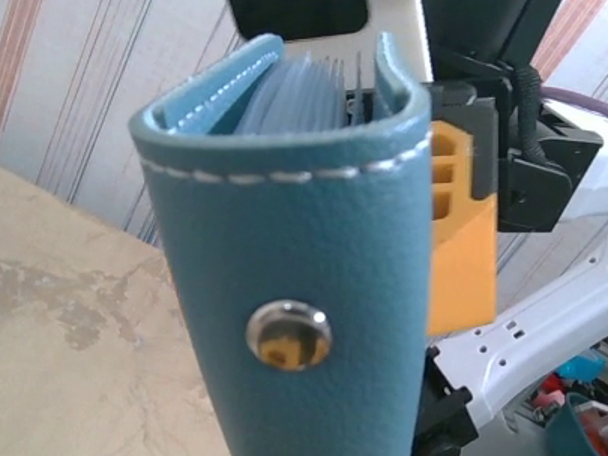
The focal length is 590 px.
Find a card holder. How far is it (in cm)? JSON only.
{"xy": [296, 234], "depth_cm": 4.1}
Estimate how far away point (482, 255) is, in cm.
14.3
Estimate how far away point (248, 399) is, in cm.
5.0
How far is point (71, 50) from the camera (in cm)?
65.7
